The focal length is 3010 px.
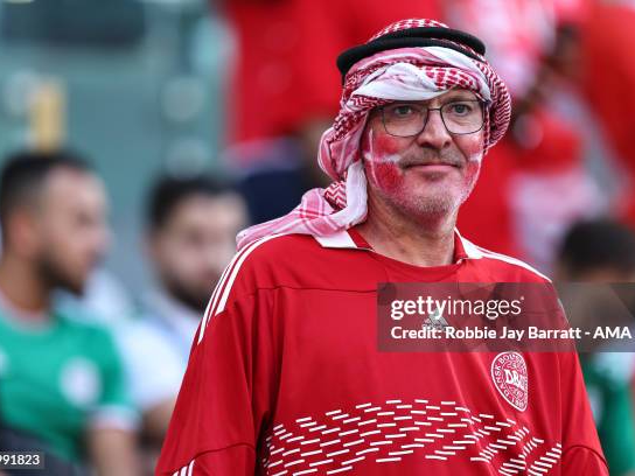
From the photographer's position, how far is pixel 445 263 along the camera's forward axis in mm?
7032

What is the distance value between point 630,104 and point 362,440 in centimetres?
840

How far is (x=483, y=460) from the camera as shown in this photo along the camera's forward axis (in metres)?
6.59

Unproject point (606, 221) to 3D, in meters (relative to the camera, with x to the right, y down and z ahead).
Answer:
(1.17, -0.07, 12.20)

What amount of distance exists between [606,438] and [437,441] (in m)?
3.59

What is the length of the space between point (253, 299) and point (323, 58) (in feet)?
18.1

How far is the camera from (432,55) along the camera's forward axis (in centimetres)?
670

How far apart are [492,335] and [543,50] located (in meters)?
6.80

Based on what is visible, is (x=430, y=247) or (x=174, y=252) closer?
(x=430, y=247)

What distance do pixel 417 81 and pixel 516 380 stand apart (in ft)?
2.47

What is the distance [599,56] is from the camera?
1463cm

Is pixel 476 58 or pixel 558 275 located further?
pixel 558 275

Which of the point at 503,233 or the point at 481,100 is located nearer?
the point at 481,100

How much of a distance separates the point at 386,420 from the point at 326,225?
0.63 metres

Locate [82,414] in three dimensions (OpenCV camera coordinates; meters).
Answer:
(-0.84, 0.63, 10.76)

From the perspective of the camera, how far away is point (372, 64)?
6.82 metres

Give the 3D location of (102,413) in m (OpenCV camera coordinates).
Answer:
(-0.77, 0.63, 10.81)

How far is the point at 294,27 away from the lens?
12.2 metres

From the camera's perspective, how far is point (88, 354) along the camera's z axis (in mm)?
10952

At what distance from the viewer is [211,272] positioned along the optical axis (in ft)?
39.8

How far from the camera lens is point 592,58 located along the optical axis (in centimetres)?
1464
